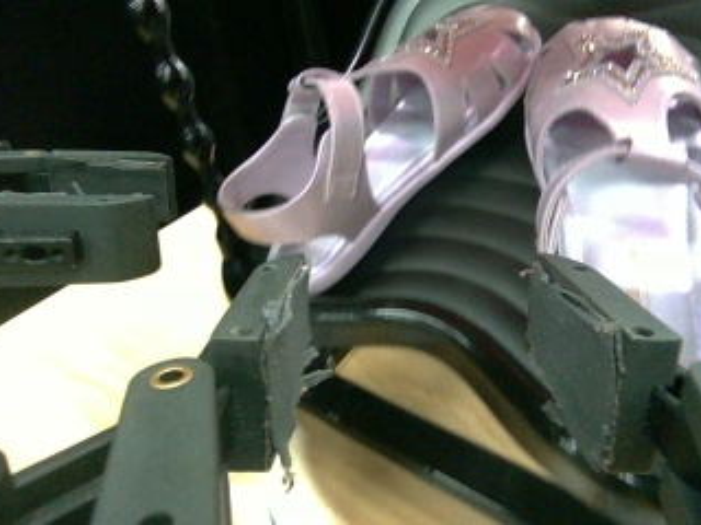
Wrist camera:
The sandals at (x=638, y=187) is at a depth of 0.167m.
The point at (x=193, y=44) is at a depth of 1.242m.
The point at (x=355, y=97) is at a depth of 0.184m.
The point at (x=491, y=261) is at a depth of 0.210m.
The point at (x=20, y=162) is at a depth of 0.163m.
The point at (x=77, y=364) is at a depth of 0.378m.
